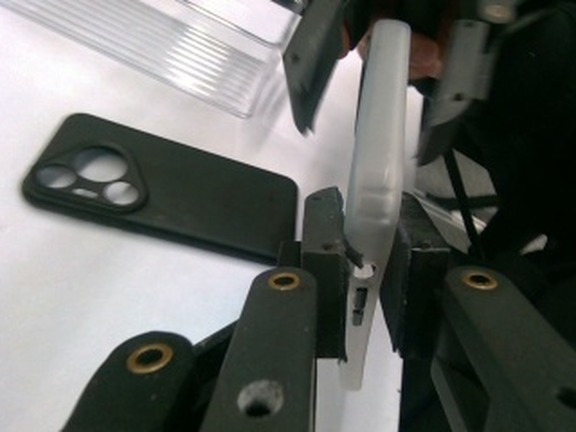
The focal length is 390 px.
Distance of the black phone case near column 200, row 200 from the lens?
Roughly 25.4 centimeters from the viewpoint.
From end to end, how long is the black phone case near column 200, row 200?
I make the black phone case near column 200, row 200 about 15.9 centimeters.
